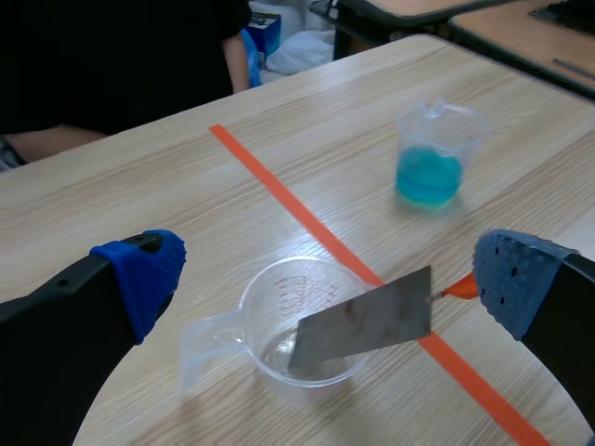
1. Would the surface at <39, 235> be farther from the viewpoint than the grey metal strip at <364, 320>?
yes
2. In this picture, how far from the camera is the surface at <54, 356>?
68mm
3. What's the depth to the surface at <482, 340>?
326mm
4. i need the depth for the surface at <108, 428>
274mm
